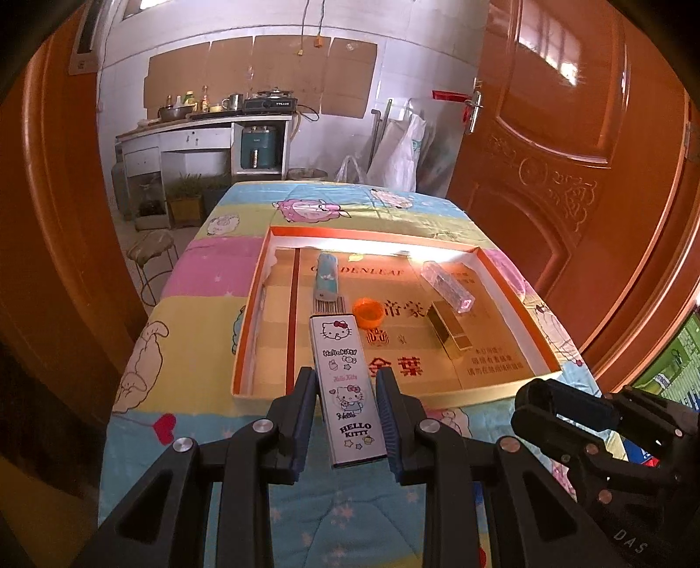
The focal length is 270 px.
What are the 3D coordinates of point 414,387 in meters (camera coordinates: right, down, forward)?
(0.056, 0.068, 0.213)

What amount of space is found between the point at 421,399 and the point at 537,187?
0.730 meters

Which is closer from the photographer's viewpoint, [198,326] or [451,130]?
[198,326]

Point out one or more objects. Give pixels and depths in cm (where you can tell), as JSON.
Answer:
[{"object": "clear box", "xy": [449, 286]}, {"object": "white Hello Kitty box", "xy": [347, 385], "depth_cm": 11.8}, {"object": "gold box", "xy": [449, 330], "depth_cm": 24.1}, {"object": "stool", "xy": [151, 251], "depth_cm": 90.8}, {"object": "shallow orange-rimmed cardboard tray", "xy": [490, 396], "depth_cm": 19.6}, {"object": "teal case", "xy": [327, 276], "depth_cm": 27.5}]

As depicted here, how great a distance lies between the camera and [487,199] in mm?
791

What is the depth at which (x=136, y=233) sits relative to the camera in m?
1.472

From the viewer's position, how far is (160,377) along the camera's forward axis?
0.583 feet

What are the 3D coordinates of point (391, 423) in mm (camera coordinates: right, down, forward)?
(15, 41, 85)

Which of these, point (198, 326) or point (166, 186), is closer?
point (198, 326)

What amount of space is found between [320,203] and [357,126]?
1.686 metres

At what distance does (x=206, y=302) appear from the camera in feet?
0.813

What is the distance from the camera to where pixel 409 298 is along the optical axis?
291 millimetres

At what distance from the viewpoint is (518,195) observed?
639 millimetres

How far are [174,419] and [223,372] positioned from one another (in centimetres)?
5.8

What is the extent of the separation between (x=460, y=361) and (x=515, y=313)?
0.116m

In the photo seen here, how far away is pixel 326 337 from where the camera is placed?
0.437 ft

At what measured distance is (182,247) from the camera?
1401 mm

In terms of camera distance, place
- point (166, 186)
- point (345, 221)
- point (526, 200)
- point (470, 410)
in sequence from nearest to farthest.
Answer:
point (470, 410) < point (345, 221) < point (526, 200) < point (166, 186)
